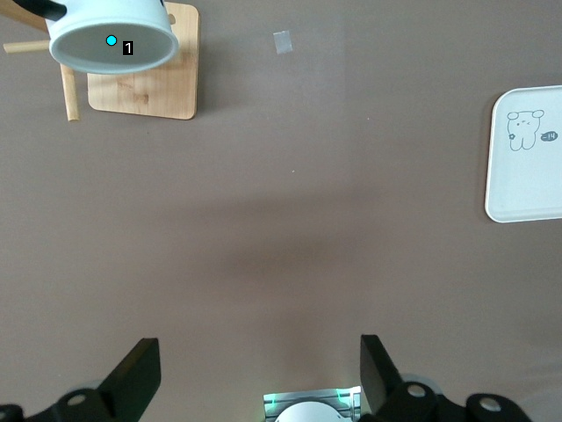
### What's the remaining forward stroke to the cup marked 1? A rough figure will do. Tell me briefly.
6 inches or so.

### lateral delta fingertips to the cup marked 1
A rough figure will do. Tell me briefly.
It's 6 inches to the left.

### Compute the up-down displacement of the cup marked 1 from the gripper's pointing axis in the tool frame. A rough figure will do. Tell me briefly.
Shift 8 inches up to line up.

